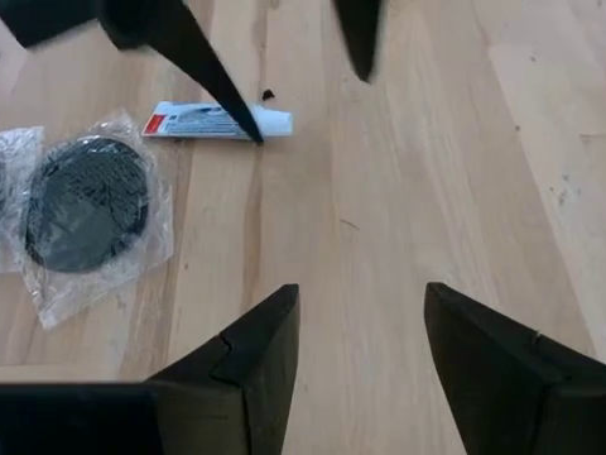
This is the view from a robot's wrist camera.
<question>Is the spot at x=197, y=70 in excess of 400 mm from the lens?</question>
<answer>nope</answer>
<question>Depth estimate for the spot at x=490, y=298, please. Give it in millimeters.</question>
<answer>232 mm</answer>
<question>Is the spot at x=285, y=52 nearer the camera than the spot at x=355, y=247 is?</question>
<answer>nope</answer>
